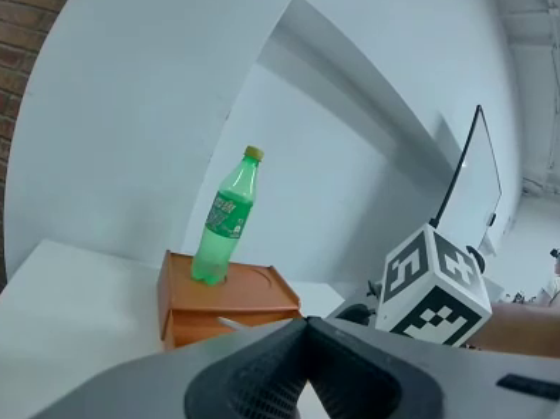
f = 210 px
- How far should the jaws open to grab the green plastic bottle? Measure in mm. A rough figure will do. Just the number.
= 57
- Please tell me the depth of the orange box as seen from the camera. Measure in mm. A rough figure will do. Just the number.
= 371
